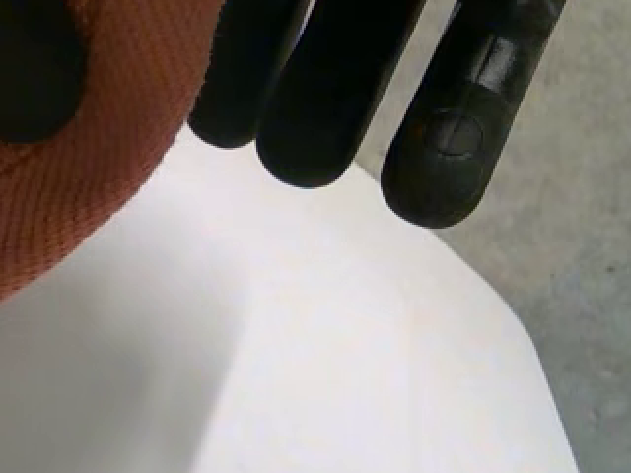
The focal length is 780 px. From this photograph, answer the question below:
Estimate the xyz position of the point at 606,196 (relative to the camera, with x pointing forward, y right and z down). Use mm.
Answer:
(573, 198, -29)

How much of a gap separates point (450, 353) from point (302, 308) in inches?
4.96

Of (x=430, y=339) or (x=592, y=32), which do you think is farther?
(x=592, y=32)

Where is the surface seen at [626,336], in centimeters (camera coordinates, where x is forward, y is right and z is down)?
(61.0, 22.4, 7.2)

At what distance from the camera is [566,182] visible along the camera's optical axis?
572 millimetres

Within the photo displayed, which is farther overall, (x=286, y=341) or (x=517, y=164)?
(x=517, y=164)

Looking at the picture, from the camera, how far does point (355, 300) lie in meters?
0.35

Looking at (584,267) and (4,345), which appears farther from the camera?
(584,267)

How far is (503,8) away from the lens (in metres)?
0.12

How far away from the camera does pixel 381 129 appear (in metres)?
0.57

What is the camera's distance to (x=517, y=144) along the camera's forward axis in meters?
0.56

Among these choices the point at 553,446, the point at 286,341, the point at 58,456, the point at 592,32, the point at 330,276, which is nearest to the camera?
the point at 58,456

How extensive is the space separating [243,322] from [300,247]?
0.10 m

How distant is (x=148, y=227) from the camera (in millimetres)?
253

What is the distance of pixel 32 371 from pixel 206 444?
5.2 cm

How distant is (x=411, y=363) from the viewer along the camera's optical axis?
34.8 cm

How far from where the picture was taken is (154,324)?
0.22 metres

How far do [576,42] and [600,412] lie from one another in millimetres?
284

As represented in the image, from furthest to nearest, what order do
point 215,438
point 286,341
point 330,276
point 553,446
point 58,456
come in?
point 553,446
point 330,276
point 286,341
point 215,438
point 58,456

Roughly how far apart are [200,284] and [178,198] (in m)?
0.05

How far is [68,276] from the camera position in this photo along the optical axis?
202 mm

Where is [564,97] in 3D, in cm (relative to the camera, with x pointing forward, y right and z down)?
(55.0, 16.5, -9.4)

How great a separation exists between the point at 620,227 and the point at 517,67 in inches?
19.30
